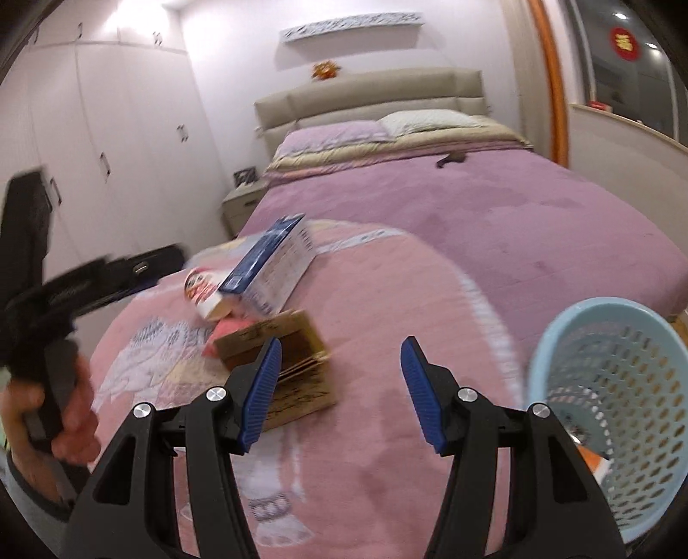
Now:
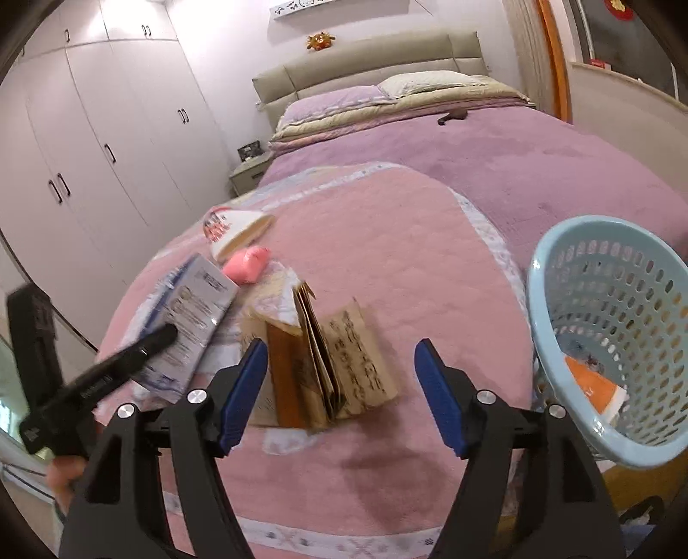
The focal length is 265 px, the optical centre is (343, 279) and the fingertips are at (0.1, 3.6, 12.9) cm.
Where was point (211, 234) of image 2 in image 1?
[195, 294]
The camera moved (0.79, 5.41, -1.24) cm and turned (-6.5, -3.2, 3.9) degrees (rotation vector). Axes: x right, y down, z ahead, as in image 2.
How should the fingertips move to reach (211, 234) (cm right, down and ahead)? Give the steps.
In image 1: (195, 294)
Lens distortion: too large to triangulate
Depth ≈ 29.5 cm
Right of the camera ≈ -16.3 cm
Down from the camera ≈ -5.6 cm
Offset = (right, down, depth) - fingertips = (-16.3, -5.6, 29.5) - (0.1, 3.6, 12.9) = (-16.4, -9.2, 16.6) cm
Would closing now pinch that exact spot? no
